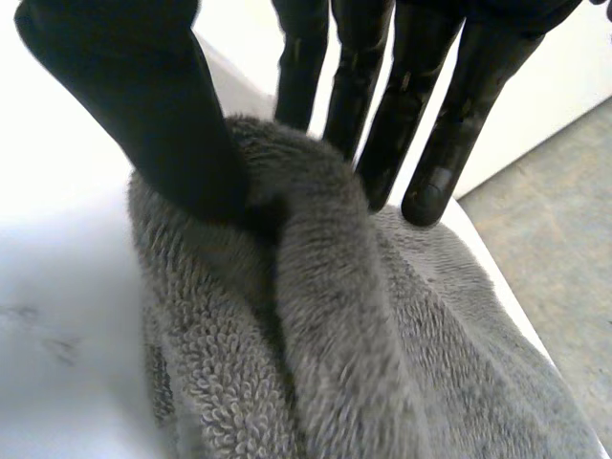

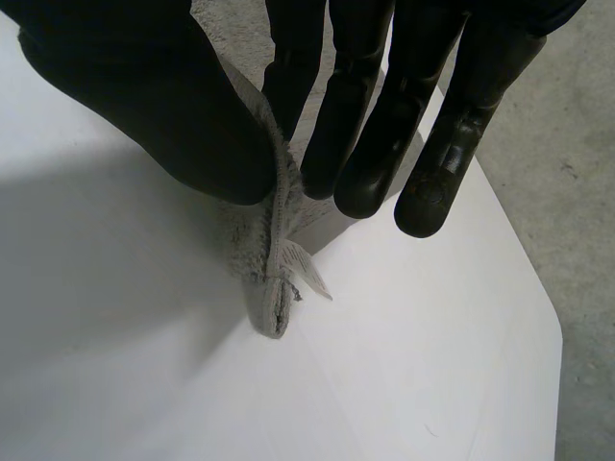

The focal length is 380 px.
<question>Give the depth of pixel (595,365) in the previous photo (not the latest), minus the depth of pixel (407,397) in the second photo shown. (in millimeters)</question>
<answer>305 millimeters.</answer>
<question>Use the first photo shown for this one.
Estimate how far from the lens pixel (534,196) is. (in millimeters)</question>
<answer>727 millimeters.</answer>
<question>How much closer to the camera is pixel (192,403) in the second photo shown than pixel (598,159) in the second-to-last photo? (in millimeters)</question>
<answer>528 millimeters.</answer>
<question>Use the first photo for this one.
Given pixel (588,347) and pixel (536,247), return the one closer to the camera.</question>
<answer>Pixel (588,347).</answer>
